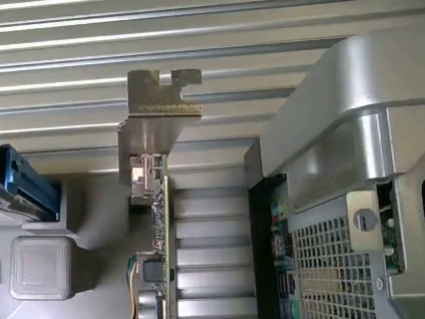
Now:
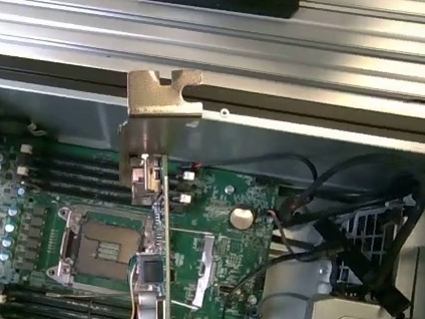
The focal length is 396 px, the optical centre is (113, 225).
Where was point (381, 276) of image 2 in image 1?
out of view
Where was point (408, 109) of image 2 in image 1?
out of view
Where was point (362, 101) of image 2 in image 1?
out of view
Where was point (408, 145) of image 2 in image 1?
out of view
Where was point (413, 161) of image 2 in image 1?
out of view
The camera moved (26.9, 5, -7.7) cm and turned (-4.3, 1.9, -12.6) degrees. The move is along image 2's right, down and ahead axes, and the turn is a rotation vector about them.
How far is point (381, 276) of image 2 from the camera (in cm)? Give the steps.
Match in image 1: out of view, so can't triangulate
Depth ≈ 26.8 cm
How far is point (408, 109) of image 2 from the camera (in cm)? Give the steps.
Match in image 1: out of view, so can't triangulate
Depth ≈ 37.1 cm
